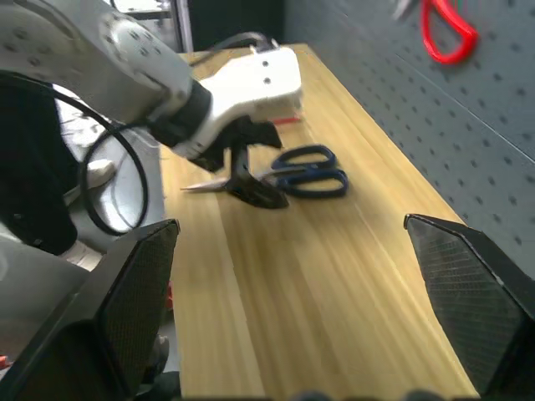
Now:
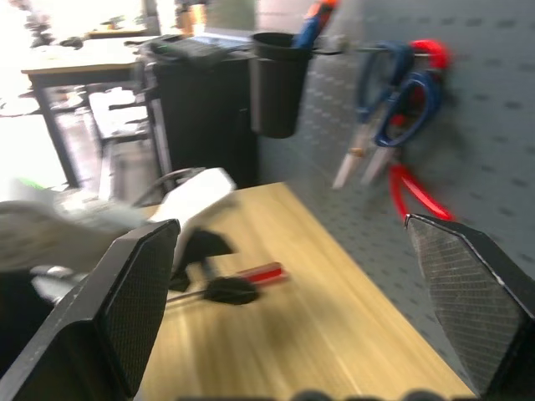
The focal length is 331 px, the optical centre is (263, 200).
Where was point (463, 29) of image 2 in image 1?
out of view
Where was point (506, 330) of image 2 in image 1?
on the gripper
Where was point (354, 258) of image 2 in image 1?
[369, 113]
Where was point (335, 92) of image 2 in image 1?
out of view
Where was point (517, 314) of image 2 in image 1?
on the gripper
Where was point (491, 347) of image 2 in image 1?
on the gripper
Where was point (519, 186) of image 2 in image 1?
out of view
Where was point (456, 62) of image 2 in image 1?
out of view
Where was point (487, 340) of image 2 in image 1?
on the gripper
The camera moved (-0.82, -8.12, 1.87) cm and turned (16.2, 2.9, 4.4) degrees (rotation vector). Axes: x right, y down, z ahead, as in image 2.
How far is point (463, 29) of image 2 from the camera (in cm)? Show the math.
Match in image 1: out of view, so can't triangulate
Estimated depth ~ 24.6 cm
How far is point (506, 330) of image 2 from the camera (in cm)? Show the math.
Match in image 1: it moves with the camera, so can't triangulate
Estimated depth ~ 6.3 cm
